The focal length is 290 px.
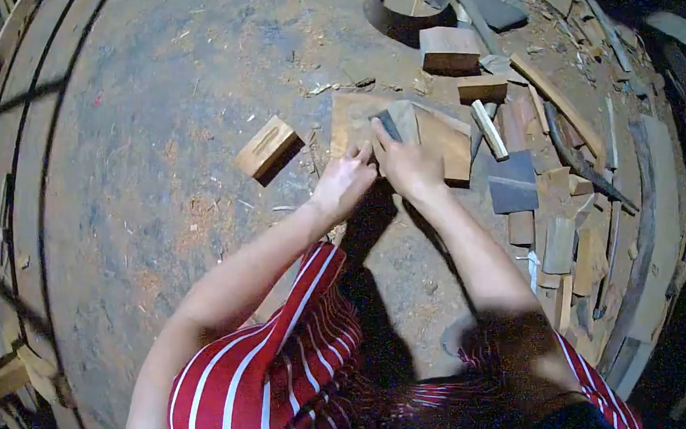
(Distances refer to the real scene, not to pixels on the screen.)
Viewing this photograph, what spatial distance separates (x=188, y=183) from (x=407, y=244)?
460mm

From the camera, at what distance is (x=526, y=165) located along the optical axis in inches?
19.00

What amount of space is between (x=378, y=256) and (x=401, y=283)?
70 millimetres

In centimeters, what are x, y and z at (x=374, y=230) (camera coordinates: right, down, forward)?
(5.9, 3.1, 53.8)

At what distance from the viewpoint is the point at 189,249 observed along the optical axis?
0.543 metres

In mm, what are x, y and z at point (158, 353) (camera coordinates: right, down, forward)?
(-172, 125, 204)

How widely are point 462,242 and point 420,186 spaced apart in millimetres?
92

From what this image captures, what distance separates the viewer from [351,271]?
20.47 inches

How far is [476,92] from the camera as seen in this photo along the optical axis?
1.617 feet

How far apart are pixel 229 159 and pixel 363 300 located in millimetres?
377

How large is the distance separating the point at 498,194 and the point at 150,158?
745mm

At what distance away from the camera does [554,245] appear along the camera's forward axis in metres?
0.518

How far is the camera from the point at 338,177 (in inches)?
14.84

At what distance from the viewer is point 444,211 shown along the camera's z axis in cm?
33.3

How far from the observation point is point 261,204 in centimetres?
53.9

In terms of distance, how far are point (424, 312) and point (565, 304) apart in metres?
0.355

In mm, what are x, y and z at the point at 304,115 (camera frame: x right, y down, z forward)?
(-75, -190, 531)

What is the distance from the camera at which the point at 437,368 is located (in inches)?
20.77
